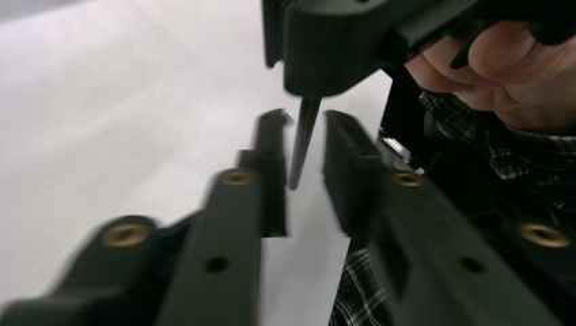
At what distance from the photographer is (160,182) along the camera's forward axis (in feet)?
0.59

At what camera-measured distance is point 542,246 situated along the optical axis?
2.43 inches

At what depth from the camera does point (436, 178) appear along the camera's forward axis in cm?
40.3

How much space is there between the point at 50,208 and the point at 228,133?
0.12 meters

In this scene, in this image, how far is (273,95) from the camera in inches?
11.23

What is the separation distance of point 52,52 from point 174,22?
104mm

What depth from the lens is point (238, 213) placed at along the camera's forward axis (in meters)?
0.07

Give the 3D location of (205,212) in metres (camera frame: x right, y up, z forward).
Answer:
(-0.019, -0.012, 0.070)

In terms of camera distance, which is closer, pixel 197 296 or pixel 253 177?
pixel 197 296

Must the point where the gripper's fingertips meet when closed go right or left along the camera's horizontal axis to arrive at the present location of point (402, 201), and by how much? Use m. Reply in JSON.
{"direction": "right", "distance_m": 0.023}

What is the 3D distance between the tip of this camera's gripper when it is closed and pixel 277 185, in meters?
0.02

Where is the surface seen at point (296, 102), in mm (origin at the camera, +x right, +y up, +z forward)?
(9, 62, 301)

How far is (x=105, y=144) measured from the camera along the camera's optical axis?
0.565 feet

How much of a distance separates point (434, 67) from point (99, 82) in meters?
0.20

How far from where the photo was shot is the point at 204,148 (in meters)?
0.21

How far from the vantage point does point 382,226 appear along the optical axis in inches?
3.10

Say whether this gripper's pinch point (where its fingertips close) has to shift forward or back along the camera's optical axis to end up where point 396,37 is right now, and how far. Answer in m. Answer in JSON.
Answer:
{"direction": "back", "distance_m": 0.043}

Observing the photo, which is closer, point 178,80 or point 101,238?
point 101,238

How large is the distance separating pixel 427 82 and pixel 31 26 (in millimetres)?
237

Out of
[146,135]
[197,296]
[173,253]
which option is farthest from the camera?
[146,135]

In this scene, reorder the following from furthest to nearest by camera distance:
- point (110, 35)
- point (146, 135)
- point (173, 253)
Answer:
point (110, 35)
point (146, 135)
point (173, 253)

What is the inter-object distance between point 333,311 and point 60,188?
21.6 cm

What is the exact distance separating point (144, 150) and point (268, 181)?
12.7 cm

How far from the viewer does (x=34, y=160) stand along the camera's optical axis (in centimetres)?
14.9

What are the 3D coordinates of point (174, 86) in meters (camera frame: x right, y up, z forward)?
(-0.086, 0.058, 0.222)

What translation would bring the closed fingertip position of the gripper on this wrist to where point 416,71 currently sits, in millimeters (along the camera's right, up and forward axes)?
(60, 42, 42)

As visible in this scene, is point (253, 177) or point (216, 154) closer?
point (253, 177)
